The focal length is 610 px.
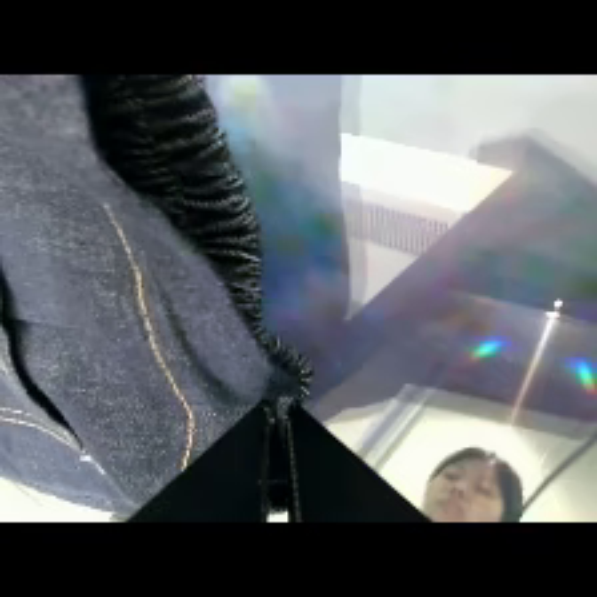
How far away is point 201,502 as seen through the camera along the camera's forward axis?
4.26 inches

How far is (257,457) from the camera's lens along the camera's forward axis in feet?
0.427

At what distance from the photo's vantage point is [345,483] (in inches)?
4.58

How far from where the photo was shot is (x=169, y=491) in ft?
0.368

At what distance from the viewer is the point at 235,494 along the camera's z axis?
112mm

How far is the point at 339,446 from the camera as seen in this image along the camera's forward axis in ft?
0.444

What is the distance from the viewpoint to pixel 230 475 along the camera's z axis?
0.119 metres

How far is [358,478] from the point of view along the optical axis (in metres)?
0.118
